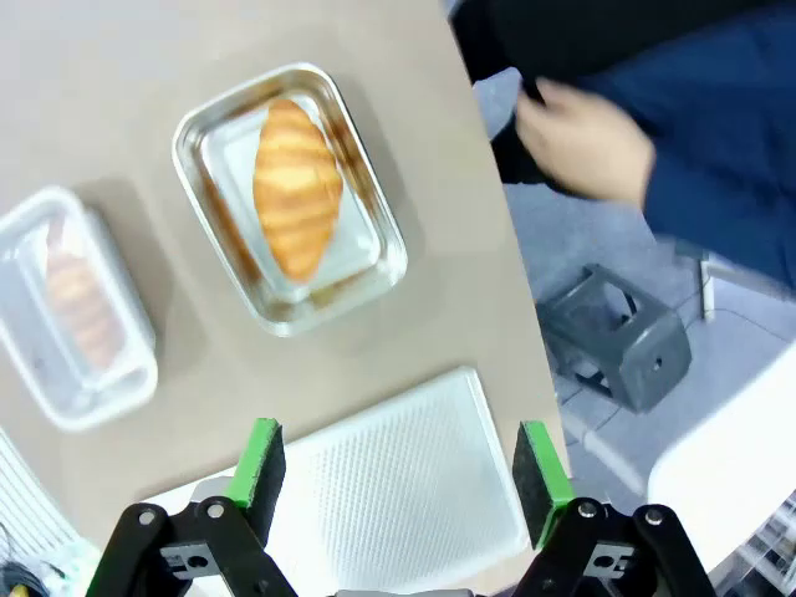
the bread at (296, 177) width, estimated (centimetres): 6.7
